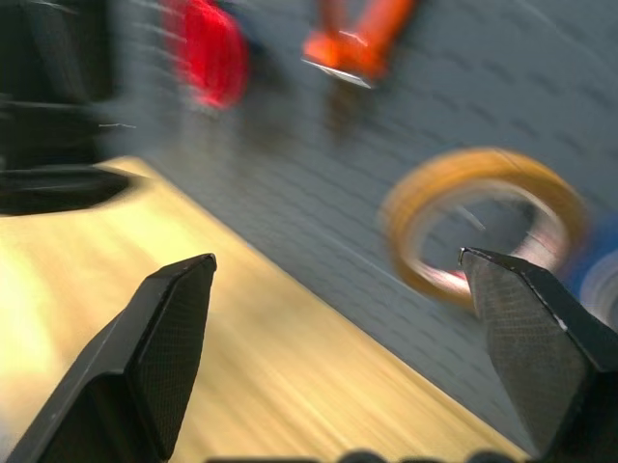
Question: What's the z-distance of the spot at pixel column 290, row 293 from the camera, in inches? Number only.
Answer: 16.6

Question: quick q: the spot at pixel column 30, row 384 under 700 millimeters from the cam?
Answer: yes

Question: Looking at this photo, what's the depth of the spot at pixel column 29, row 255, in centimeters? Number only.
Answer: 44.7

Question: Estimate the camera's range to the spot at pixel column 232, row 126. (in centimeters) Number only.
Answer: 37.9

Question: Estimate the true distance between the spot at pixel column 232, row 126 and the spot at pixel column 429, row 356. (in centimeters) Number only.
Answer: 28.7

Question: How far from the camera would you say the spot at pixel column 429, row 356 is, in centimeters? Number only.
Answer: 34.0

